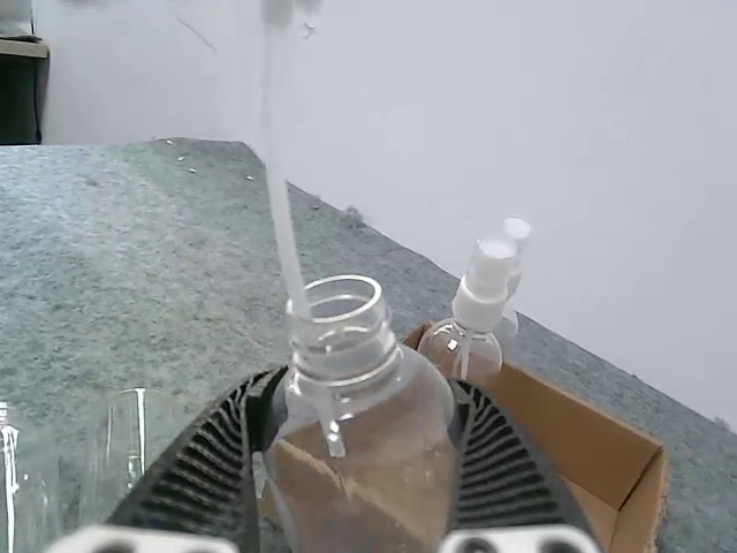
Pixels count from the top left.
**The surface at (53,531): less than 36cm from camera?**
yes

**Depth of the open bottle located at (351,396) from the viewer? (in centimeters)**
10.3cm

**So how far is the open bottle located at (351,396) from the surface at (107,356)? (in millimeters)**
276mm

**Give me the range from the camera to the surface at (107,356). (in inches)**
12.8in

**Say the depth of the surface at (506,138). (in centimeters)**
50.3cm

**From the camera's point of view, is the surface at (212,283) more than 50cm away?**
no

